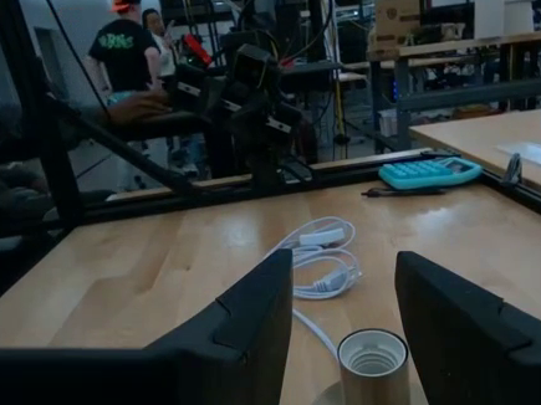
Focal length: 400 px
Q1. Depth reading at the surface at x=195, y=260?
A1. 57.0 centimeters

Q2. Depth reading at the surface at x=330, y=256?
A2. 51.0 centimeters

Q3. Depth reading at the surface at x=412, y=13?
A3. 246.2 centimeters

Q4. Depth reading at the surface at x=453, y=347?
A4. 6.9 centimeters

Q5. Depth reading at the surface at x=59, y=380?
A5. 3.9 centimeters

Q6. Depth reading at the surface at x=224, y=345?
A6. 6.1 centimeters

